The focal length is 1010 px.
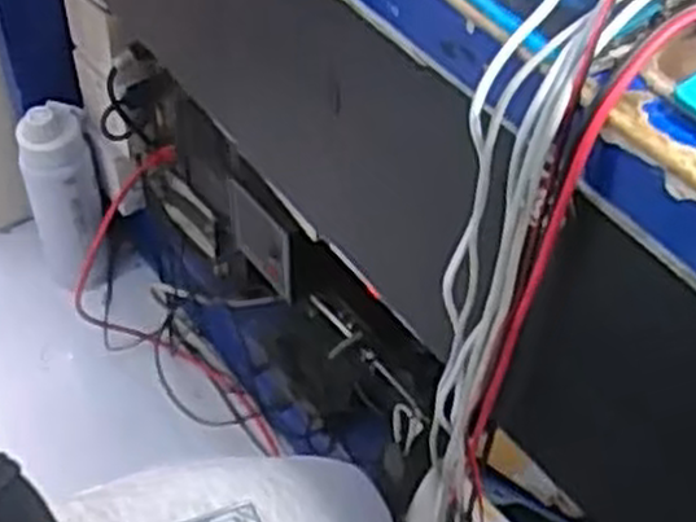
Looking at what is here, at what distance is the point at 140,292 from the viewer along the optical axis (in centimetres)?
124.1

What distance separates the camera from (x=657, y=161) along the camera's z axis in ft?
1.123

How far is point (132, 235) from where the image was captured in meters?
1.229

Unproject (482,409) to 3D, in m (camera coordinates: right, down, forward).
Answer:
(0.065, 0.072, 0.494)

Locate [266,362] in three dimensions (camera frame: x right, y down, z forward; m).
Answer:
(-0.088, 0.108, 1.087)

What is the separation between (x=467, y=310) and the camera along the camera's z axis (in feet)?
1.512

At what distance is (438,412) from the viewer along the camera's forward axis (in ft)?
1.763

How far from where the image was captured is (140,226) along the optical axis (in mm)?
1217

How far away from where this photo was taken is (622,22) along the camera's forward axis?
36.9 centimetres

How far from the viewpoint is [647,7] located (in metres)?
0.374

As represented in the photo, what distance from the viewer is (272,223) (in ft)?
2.990

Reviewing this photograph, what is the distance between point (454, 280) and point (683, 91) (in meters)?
0.143

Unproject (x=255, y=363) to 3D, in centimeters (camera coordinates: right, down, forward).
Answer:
(-10.0, 11.1, 110.2)

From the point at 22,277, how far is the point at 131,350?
0.694 ft
